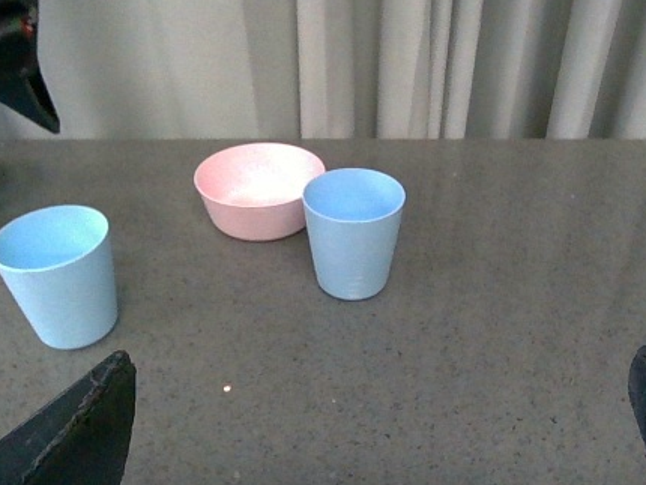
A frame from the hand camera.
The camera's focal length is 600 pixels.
Q1. Does the cup seen at (x=57, y=283) lie closer than 16 centimetres to the tips of the claw?
(A) No
(B) Yes
A1. A

